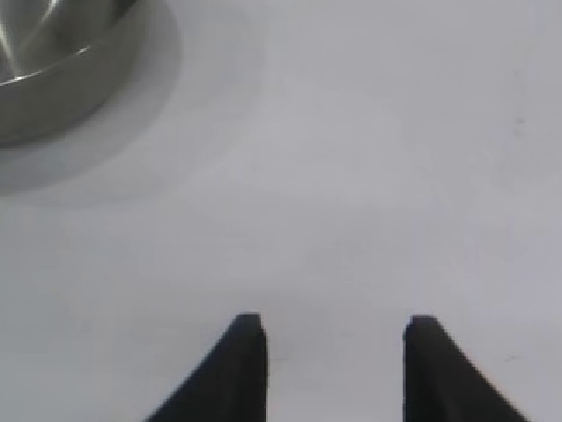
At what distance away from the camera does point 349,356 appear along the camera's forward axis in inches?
13.57

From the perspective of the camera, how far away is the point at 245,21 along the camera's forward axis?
482mm

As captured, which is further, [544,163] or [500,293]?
[544,163]

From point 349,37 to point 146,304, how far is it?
0.739 ft

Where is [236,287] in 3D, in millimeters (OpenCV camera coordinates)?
(-22, 38, 367)

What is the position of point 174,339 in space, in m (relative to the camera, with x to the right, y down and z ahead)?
(-0.050, 0.061, 0.351)

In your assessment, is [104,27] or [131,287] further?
[104,27]

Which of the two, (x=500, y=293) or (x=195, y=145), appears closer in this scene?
(x=500, y=293)

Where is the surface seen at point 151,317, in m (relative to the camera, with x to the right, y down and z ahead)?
(-0.062, 0.051, 0.358)

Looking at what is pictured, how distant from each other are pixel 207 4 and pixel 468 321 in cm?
27.8

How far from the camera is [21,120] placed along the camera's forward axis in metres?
0.371

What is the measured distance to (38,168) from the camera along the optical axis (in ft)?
1.347

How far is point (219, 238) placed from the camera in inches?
15.08

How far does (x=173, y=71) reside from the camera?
455mm

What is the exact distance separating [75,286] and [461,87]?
25.6cm

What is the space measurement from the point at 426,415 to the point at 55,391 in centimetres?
27.2

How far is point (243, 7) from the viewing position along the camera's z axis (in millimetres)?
490

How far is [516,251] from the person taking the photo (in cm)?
37.7

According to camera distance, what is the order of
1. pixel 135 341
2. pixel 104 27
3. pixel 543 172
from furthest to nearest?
pixel 104 27 > pixel 543 172 > pixel 135 341

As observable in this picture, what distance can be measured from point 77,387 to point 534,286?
0.226 meters

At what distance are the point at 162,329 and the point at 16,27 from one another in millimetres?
230

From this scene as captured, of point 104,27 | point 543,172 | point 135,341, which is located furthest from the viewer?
point 104,27

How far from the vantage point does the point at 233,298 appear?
36.3 centimetres
